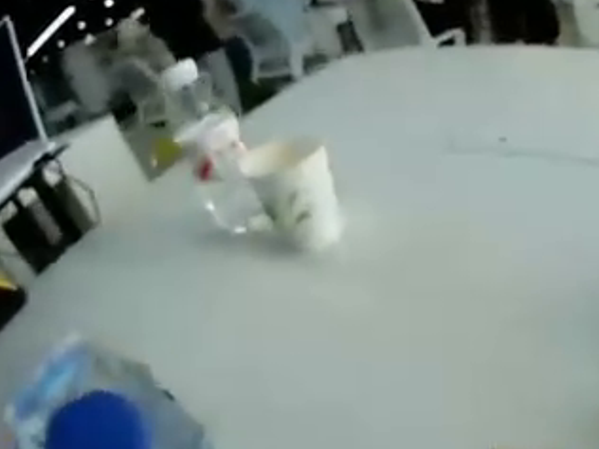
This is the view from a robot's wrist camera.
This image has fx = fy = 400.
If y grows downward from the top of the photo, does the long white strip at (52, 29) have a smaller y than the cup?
yes

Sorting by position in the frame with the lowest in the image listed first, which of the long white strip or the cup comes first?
the cup

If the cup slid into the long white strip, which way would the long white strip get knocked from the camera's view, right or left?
left

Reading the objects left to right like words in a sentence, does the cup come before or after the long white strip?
after

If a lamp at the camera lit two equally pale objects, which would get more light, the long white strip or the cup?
the cup

